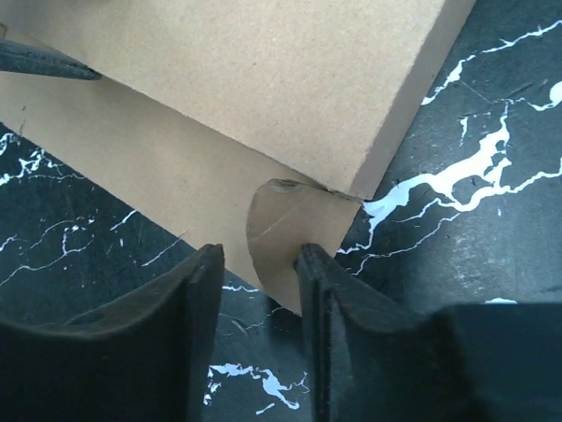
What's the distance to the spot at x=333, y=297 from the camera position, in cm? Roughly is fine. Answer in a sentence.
Along the camera's viewing axis, the spot at x=333, y=297 is 10 centimeters out.

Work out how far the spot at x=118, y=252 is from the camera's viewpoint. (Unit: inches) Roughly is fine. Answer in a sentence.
In this image, the depth of the spot at x=118, y=252 is roughly 8 inches.

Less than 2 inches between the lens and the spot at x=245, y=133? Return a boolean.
False

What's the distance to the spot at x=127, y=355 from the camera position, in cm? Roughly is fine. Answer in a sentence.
The camera sees the spot at x=127, y=355 at a depth of 6 centimeters.

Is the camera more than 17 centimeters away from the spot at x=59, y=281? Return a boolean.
True

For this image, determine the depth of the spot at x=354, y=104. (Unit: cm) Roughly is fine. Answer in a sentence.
The spot at x=354, y=104 lies at roughly 10 centimeters from the camera.

